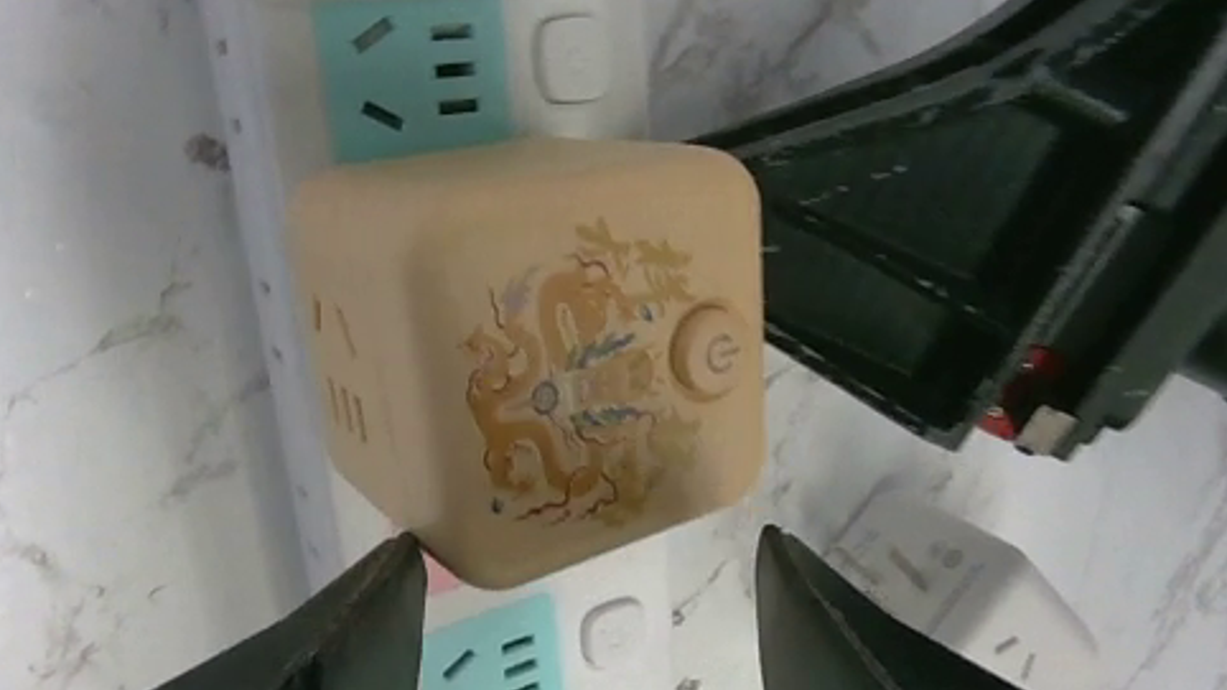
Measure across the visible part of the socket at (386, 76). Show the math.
Actual span ≈ 3.2 cm
Opposite edges: (321, 83), (506, 66)
Span in pixels = √((506 − 321)² + (83 − 66)²) = 186 px
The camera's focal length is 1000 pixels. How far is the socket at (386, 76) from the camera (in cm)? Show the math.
Depth = focal length × actual span / span in pixels = 1000 × 3.2 / 186 = 17.2 cm
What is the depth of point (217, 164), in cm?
19.4
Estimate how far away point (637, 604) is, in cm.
22.8
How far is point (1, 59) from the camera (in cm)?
17.3
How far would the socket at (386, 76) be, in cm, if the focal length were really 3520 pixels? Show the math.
Depth = focal length × actual span / span in pixels = 3520 × 3.2 / 186 = 60.6 cm
